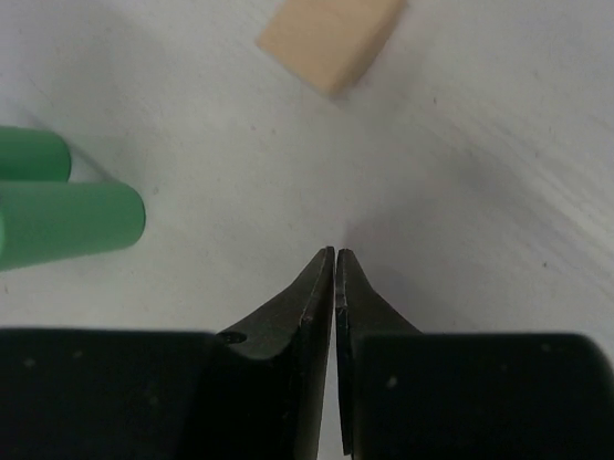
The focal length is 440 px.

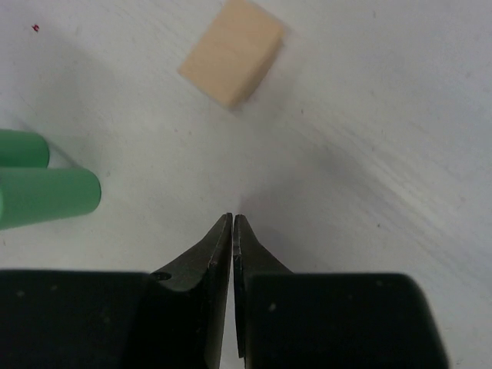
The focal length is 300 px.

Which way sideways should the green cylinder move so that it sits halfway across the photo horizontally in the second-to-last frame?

Right.

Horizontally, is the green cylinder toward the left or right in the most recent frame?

Left.

